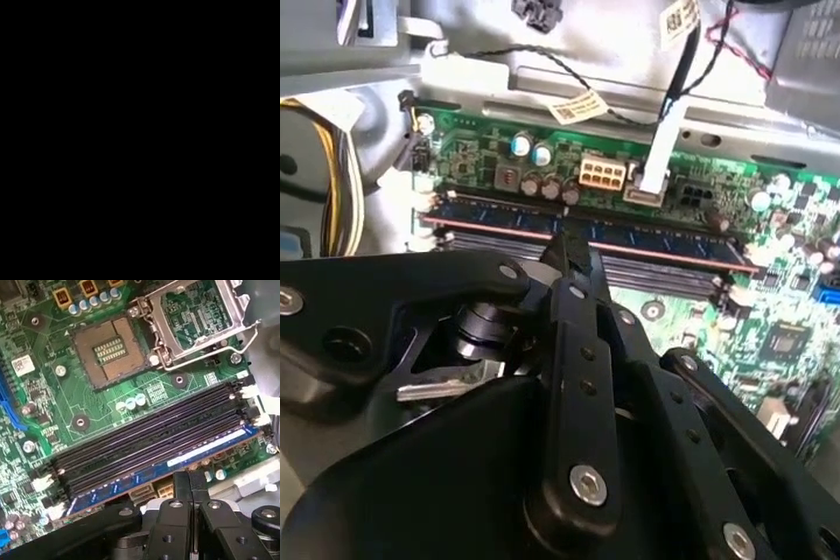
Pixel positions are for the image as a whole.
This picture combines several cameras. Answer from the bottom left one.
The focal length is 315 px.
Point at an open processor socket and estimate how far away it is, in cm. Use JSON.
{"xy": [107, 347], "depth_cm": 21.7}
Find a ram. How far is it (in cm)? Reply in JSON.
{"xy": [147, 472], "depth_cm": 20.7}
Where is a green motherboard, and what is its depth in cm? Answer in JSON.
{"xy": [28, 423], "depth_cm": 21.5}
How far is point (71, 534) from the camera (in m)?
0.10
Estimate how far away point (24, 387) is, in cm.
21.4
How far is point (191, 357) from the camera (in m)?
0.22
